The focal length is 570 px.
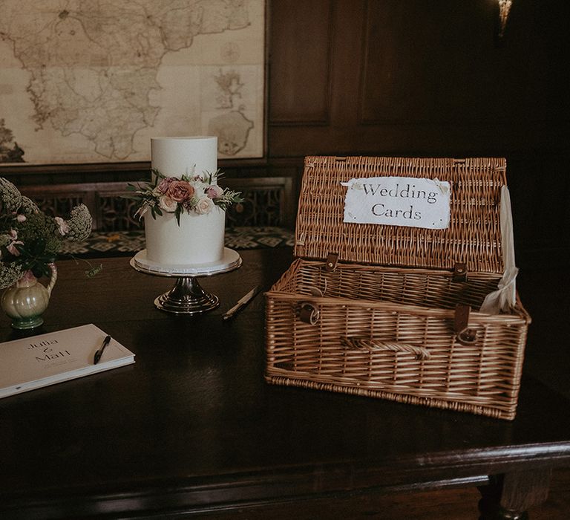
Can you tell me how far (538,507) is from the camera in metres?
2.14

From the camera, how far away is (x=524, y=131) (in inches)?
190

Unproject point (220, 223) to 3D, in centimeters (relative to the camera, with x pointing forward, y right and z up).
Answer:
(176, -20, 11)

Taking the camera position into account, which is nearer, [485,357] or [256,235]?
[485,357]

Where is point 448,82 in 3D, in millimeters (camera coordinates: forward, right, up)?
(4633, 1327, 1441)

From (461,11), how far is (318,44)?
1.16 m

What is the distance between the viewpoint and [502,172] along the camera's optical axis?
5.03ft

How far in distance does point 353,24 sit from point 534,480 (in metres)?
3.94

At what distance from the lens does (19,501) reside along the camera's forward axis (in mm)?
953

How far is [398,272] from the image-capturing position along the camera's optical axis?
63.8 inches

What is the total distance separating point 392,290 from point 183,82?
10.1ft

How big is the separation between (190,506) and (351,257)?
0.82 meters

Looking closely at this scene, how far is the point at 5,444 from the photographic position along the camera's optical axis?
109 centimetres

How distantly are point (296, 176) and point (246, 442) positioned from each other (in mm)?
3708

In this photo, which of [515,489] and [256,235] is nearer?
[515,489]

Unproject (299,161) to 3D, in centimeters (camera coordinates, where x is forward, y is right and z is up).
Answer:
(461, 12, 79)

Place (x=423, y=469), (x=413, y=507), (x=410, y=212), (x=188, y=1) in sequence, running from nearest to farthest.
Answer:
1. (x=423, y=469)
2. (x=410, y=212)
3. (x=413, y=507)
4. (x=188, y=1)

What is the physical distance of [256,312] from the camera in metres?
1.79

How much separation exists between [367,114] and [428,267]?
327 centimetres

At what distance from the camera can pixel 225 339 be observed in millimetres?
1581

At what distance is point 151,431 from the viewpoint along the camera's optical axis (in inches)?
44.6

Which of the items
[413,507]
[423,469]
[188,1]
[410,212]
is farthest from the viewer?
[188,1]

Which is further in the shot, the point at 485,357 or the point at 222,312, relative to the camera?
the point at 222,312
